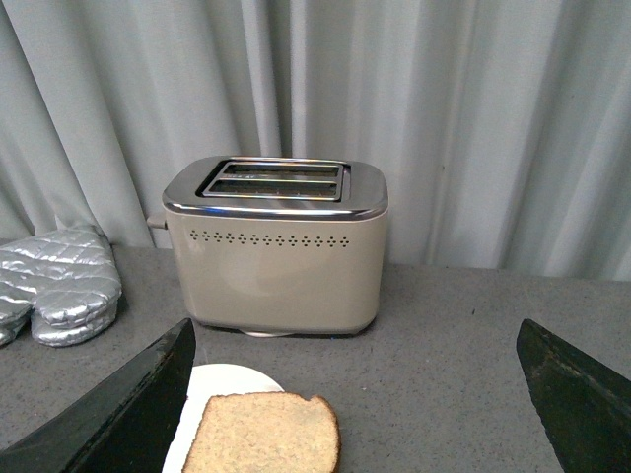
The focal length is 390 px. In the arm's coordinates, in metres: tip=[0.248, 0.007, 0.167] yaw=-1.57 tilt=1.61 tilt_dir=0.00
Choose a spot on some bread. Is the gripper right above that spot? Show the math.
Bread: at (277, 433)
Where the gripper would land: below the picture
Offset right in the picture: about -0.050 m
Offset up in the picture: about 0.150 m
Picture right, in the arm's axes = (cos(yaw), sin(yaw)) = (cos(-1.57), sin(-1.57)) = (0.001, -1.000)
Picture up, in the arm's axes = (-sin(yaw), cos(yaw)) = (1.000, 0.001)
Move = offset right * picture right + offset up * picture up = -0.050 * (0.001, -1.000) + 0.150 * (1.000, 0.001) = (0.150, 0.050) m
Target = tip + move = (0.248, 0.007) + (0.150, 0.050) = (0.398, 0.057) m
Distance to move = sqrt(0.150^2 + 0.050^2) = 0.158 m
Lined up (within 0.02 m)? 0.158 >= 0.02, so no
